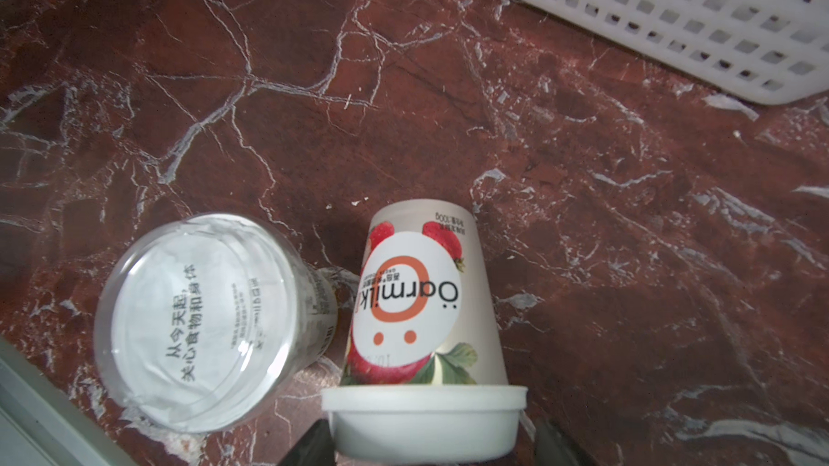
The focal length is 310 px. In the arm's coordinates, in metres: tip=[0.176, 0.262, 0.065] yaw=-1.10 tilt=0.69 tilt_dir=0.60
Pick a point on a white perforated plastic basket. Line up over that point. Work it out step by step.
White perforated plastic basket: at (776, 46)
Going straight down, the gripper lands at: (445, 399)
Gap right in the picture ≈ 0.132 m
Gap up in the picture ≈ 0.131 m
Picture right, in the arm's axes = (cos(yaw), sin(yaw)) = (cos(-1.10), sin(-1.10)) = (0.454, -0.891)
Picture up, in the arm's axes = (-sin(yaw), cos(yaw)) = (0.891, 0.454)
Move = gap right × picture right + gap up × picture up = 0.132 × (0.454, -0.891) + 0.131 × (0.891, 0.454) = (0.177, -0.058) m
Goal = tip + move = (0.176, 0.262) + (0.177, -0.058) = (0.353, 0.204) m
Distance to move = √(0.177² + (-0.058)²) = 0.186 m
Lined up before moving (within 0.02 m)? 0.186 ≥ 0.02, so no
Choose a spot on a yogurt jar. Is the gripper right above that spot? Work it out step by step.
Yogurt jar: at (218, 315)
Going straight down, the gripper lands at: (445, 399)
Gap right in the picture ≈ -0.078 m
Gap up in the picture ≈ 0.035 m
Picture right, in the arm's axes = (cos(yaw), sin(yaw)) = (cos(-1.10), sin(-1.10)) = (0.454, -0.891)
Picture up, in the arm's axes = (-sin(yaw), cos(yaw)) = (0.891, 0.454)
Move = gap right × picture right + gap up × picture up = -0.078 × (0.454, -0.891) + 0.035 × (0.891, 0.454) = (-0.004, 0.085) m
Goal = tip + move = (0.176, 0.262) + (-0.004, 0.085) = (0.172, 0.347) m
Distance to move = √((-0.004)² + 0.085²) = 0.085 m
Lined up (within 0.02 m)? 0.085 ≥ 0.02, so no
